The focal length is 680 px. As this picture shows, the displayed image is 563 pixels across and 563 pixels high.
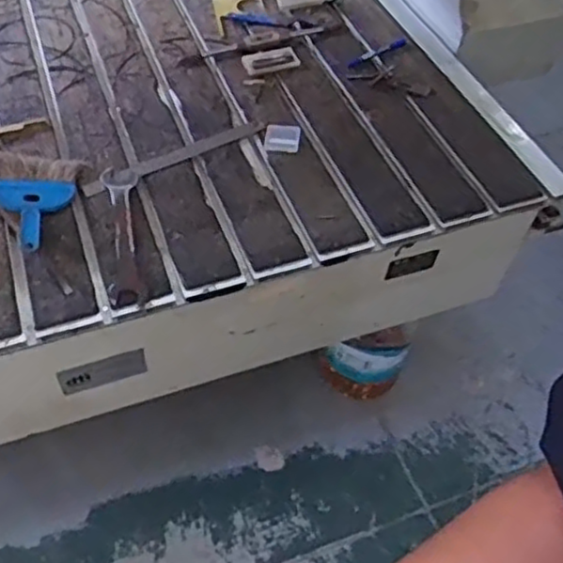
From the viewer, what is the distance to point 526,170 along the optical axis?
1111 mm

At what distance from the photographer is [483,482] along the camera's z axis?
5.295ft

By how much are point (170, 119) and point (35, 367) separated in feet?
1.473

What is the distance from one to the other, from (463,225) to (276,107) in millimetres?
368

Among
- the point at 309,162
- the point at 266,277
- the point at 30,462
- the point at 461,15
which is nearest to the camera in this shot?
the point at 266,277

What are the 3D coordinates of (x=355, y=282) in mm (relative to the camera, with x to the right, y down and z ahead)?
(114, -1, 1083)

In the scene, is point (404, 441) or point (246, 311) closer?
point (246, 311)

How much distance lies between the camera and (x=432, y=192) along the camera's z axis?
1.067 m

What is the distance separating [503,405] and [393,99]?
2.873 feet

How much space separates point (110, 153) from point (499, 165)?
24.69 inches

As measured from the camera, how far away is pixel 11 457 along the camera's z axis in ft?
4.688

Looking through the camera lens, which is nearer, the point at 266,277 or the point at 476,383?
the point at 266,277

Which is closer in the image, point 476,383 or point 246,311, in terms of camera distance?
point 246,311

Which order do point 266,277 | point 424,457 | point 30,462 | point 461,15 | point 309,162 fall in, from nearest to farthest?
point 266,277 → point 309,162 → point 461,15 → point 30,462 → point 424,457

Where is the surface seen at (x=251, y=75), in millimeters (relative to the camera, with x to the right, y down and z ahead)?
(-54, -373, 1200)

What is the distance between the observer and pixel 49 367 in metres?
1.011

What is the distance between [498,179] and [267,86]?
41.9 centimetres

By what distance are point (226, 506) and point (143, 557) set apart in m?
0.199

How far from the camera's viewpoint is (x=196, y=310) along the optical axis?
98.0 centimetres

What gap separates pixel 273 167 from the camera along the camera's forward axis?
3.539 feet

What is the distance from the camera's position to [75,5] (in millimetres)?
1294

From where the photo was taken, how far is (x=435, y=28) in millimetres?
1316

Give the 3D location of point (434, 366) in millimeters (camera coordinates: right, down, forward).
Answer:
(375, 202, 1759)
